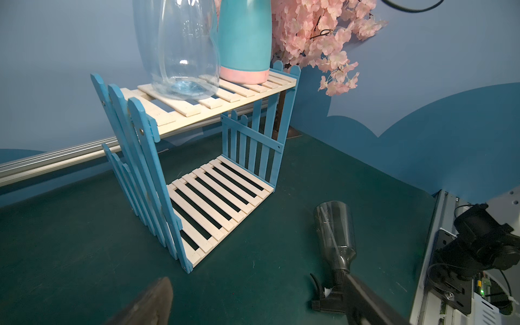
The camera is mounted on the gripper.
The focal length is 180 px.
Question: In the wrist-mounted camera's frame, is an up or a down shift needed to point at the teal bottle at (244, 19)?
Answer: up

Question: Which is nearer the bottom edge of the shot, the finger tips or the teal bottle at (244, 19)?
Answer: the finger tips

